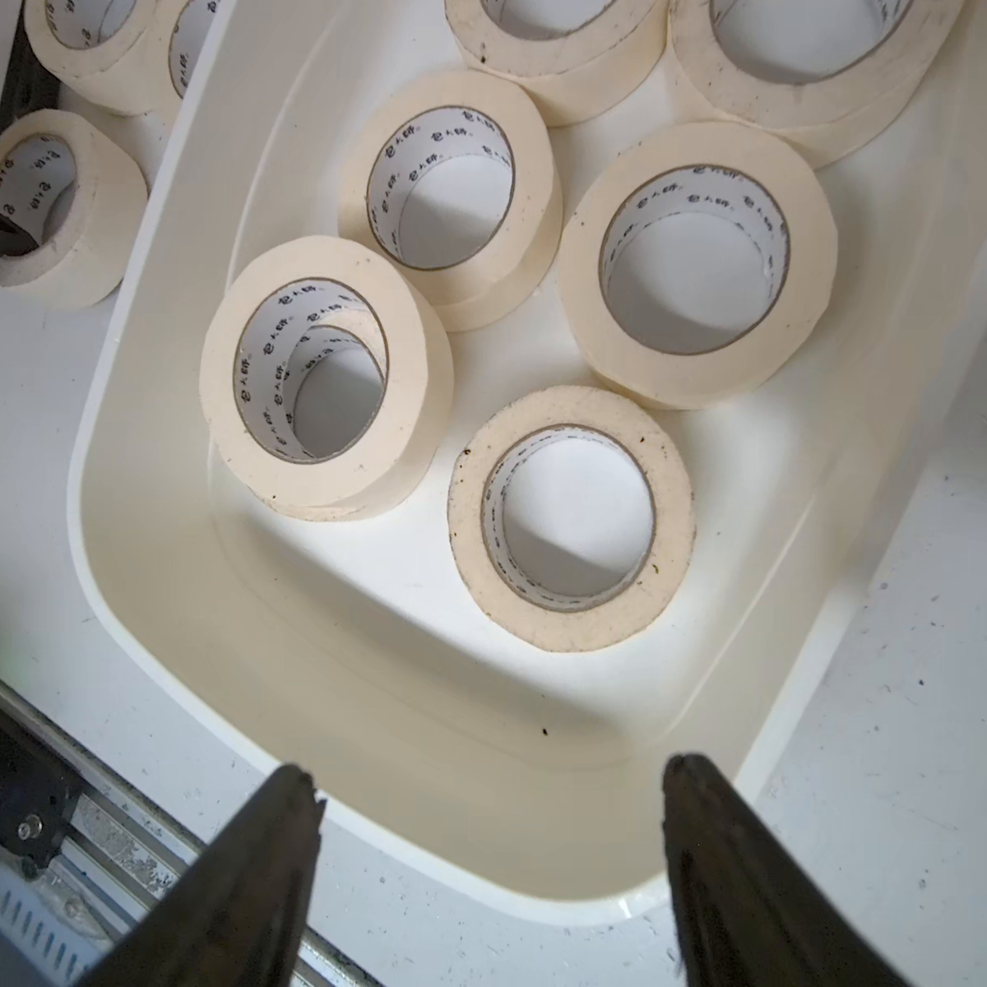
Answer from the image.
**Question:** Left or right: which lateral move takes the gripper toward the cream masking-tape roll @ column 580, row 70?
**Answer:** right

**Question:** To get to the white storage box @ column 487, row 752, what vertical direction in the photo does the cream masking-tape roll need to move in?
**Answer:** down

